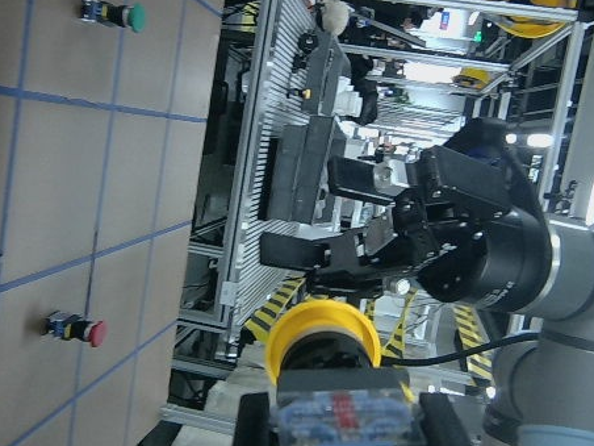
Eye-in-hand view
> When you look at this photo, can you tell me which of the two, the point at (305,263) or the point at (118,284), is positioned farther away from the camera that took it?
The point at (118,284)
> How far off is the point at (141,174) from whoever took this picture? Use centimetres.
112.8 cm
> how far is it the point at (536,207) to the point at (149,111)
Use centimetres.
86.9 cm
